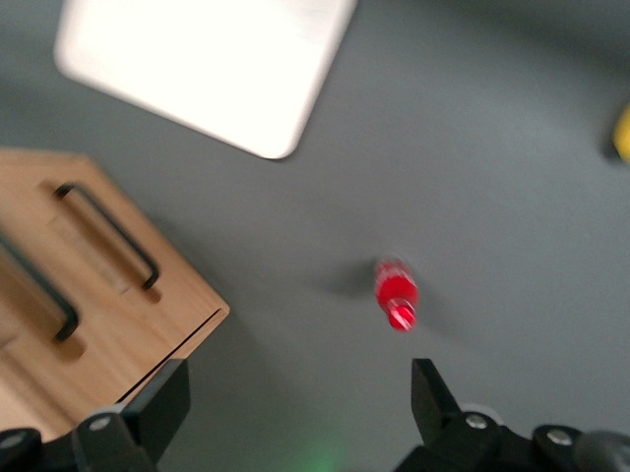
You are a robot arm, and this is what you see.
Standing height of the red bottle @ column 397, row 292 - 167 mm.
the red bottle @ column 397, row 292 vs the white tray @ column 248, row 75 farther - The white tray.
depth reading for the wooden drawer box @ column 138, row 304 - 463 mm.
